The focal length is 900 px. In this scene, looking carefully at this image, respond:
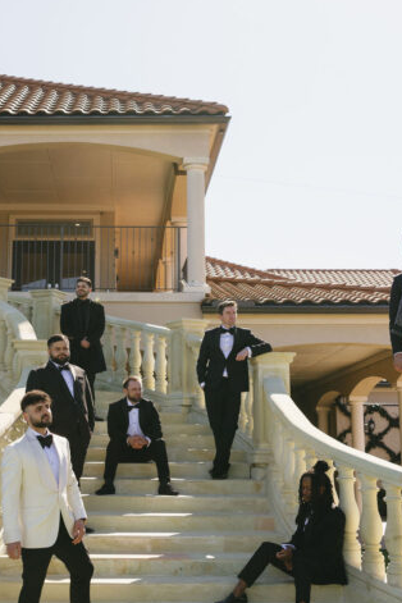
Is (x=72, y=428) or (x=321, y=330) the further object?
(x=321, y=330)

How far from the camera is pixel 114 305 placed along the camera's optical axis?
14.4 m

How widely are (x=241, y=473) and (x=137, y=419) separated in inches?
48.0

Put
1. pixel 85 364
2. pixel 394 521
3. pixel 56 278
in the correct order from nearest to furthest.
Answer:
pixel 394 521
pixel 85 364
pixel 56 278

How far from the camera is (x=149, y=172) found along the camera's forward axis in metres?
17.3

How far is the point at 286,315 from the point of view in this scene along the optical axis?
15495 millimetres

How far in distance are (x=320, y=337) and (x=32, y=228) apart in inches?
279

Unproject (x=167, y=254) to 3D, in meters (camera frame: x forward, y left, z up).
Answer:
(22.70, 0.86, 1.20)

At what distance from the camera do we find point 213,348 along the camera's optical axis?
361 inches

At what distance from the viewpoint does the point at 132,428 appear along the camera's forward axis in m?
8.87

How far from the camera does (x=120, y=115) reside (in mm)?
14817

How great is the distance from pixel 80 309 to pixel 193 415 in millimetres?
2099

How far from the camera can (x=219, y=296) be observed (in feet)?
50.9

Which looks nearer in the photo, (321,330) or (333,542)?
(333,542)

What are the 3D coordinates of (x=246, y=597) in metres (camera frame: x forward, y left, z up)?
(6.82, -0.32, -2.14)

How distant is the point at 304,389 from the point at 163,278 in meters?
6.17

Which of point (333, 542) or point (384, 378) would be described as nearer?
point (333, 542)

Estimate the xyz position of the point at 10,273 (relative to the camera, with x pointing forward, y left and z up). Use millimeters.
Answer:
(18721, 3987, 587)

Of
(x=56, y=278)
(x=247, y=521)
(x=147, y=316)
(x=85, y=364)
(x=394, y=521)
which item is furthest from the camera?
(x=56, y=278)

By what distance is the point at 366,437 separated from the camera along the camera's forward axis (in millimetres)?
28494

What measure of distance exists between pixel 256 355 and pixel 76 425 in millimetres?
2243

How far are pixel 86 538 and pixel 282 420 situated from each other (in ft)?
6.63

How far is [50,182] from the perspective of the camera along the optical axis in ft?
58.8
